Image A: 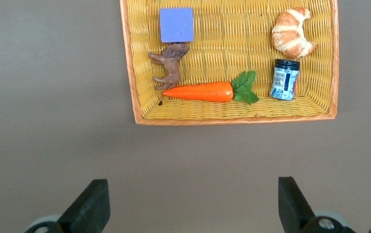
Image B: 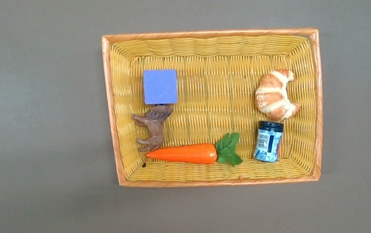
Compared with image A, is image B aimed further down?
no
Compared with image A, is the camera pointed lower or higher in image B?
higher
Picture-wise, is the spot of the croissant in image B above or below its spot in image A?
below
